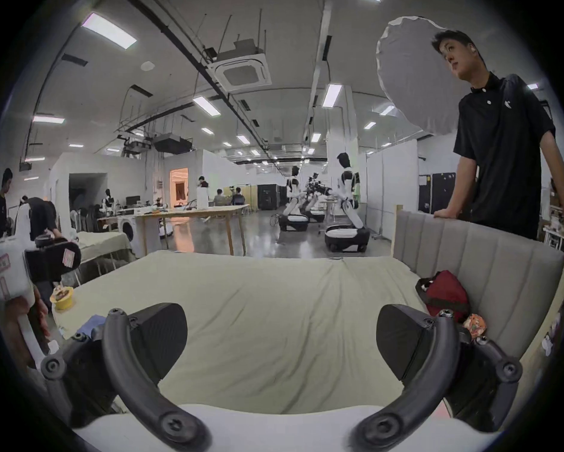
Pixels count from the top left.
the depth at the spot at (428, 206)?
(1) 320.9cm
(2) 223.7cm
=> 1
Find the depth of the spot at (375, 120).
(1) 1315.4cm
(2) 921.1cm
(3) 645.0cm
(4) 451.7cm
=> 3
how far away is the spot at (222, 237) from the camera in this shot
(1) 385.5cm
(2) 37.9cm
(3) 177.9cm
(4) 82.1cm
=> 1
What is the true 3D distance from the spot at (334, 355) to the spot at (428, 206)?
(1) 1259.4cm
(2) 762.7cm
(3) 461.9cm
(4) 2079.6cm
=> 3
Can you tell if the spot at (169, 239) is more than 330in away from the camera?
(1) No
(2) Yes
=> 1
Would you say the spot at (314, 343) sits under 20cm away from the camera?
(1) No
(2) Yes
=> 1
